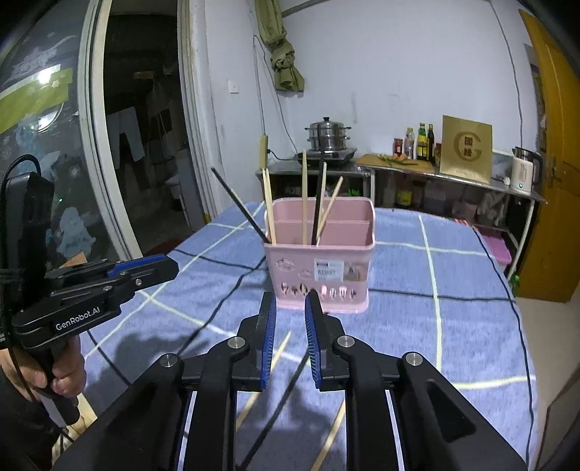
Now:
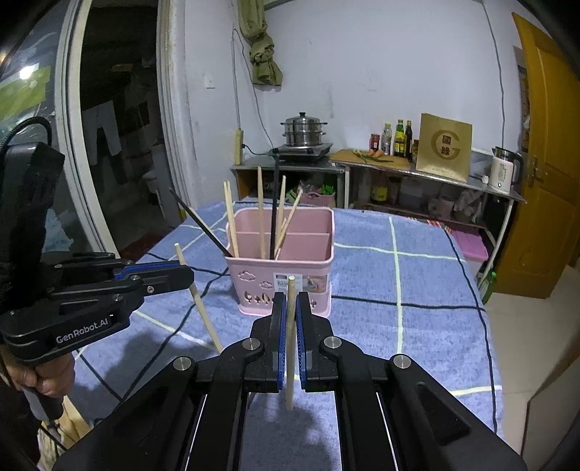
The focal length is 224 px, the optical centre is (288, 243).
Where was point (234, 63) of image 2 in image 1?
[256, 69]
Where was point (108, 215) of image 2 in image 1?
[131, 219]
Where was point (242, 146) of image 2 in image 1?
[267, 151]
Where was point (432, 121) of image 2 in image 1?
[453, 123]
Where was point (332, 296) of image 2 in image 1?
[369, 289]
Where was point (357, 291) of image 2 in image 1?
[394, 284]
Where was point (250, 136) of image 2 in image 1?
[274, 141]
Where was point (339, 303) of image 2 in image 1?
[376, 296]
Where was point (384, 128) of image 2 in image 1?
[407, 132]
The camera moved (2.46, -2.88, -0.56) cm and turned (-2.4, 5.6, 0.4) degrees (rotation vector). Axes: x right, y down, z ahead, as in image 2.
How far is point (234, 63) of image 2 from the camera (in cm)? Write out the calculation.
In image 1: (256, 69)
Lens distortion: too large to triangulate
Depth by eye: about 110.2 cm
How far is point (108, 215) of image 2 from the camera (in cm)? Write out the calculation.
In image 1: (131, 219)
Lens distortion: too large to triangulate
Depth by eye: about 241.3 cm
